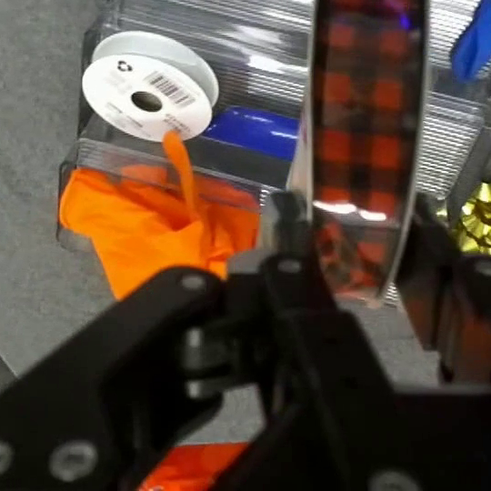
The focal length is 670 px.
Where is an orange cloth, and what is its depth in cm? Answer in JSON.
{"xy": [155, 228], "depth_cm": 38.0}
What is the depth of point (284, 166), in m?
0.446
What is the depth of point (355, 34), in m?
0.149
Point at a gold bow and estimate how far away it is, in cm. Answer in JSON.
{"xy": [490, 230], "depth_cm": 47.5}
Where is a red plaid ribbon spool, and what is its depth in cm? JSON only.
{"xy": [368, 55], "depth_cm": 14.8}
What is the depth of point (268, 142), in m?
0.439
